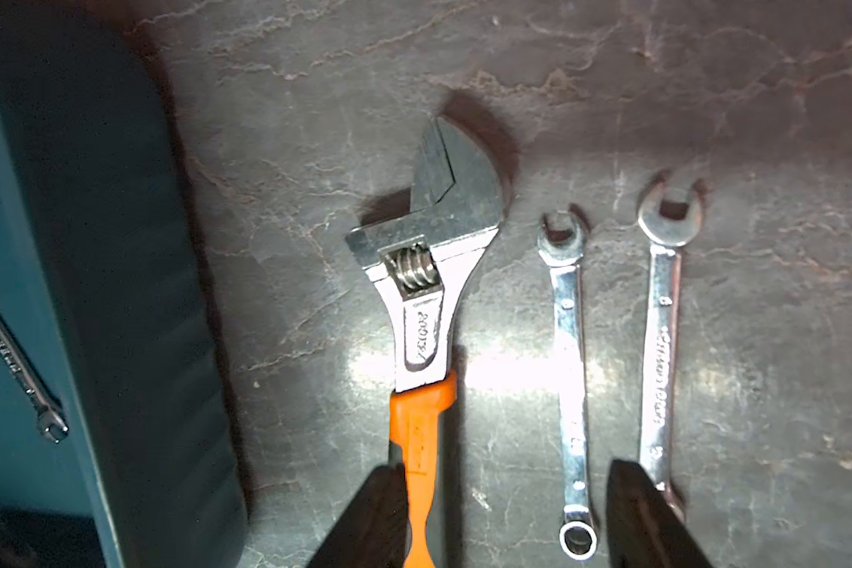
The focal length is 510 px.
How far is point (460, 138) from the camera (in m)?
0.156
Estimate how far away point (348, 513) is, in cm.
8.0
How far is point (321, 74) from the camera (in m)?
0.172
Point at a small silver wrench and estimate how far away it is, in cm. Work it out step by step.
Position in the image: (561, 255)
Edge pixels: (562, 241), (573, 558)
Size in pixels = √((573 - 562)² + (558 - 241)²) = 317 px
Actual size ≈ 11.3 cm
Distance = focal length × actual size / size in pixels = 510 × 11.3 / 317 = 18.2 cm
